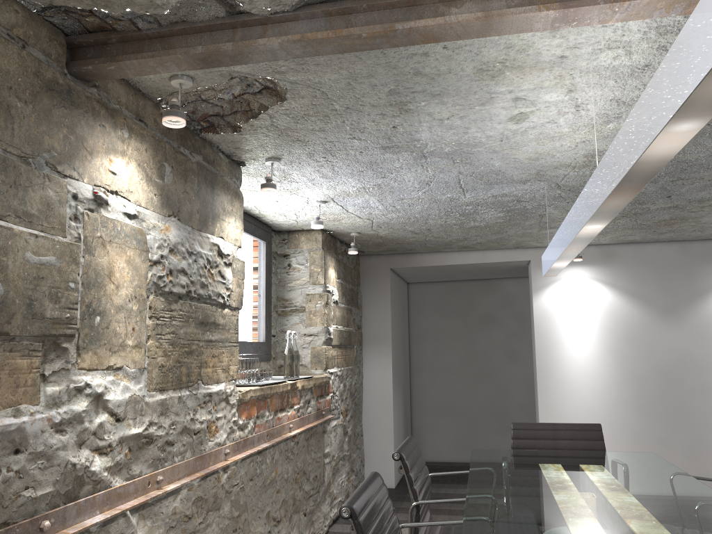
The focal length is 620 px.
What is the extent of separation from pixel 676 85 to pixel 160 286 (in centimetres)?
174

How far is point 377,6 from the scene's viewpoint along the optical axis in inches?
64.1

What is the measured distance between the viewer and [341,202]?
12.5ft

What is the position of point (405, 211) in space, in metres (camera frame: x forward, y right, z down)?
(4.06, 0.32, -0.37)

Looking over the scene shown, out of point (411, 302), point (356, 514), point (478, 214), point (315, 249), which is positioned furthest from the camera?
point (411, 302)

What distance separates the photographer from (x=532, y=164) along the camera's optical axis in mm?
3070

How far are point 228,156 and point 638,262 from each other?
158 inches

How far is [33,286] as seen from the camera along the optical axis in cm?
157

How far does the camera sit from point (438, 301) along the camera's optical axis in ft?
23.2

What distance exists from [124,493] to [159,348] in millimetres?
506

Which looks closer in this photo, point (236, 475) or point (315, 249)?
point (236, 475)

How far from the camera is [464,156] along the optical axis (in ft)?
9.59

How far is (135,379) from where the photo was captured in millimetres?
2035

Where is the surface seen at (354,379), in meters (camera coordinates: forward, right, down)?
(5.39, -0.02, 0.98)

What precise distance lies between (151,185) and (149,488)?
3.37 ft

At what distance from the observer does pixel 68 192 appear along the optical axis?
175cm

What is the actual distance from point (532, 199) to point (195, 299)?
2256 mm

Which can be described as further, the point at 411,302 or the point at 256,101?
the point at 411,302

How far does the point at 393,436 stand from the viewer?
566 cm

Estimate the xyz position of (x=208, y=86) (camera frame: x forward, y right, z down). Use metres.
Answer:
(2.12, -0.51, -0.62)

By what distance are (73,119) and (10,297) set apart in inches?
22.5

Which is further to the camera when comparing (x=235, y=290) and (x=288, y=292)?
(x=288, y=292)

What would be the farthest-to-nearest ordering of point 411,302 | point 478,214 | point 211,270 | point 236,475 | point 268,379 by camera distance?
point 411,302 > point 478,214 > point 268,379 > point 236,475 > point 211,270
